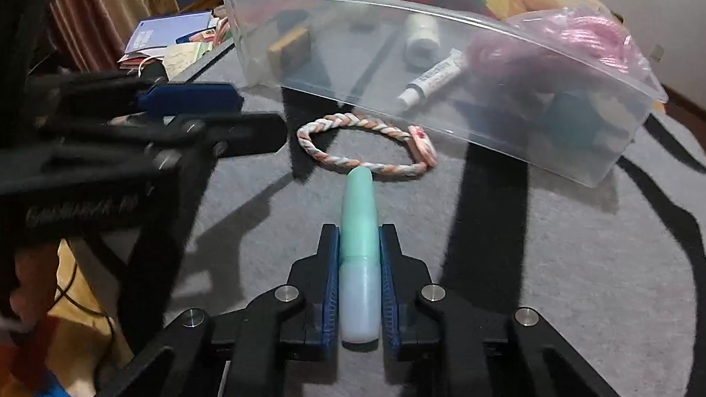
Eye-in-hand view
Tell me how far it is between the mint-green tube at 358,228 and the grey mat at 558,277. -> 9.3 centimeters
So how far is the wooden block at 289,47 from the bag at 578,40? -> 15.9 centimeters
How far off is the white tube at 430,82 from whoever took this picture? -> 14.9 centimeters
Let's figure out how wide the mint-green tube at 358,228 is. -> 1.4 centimeters
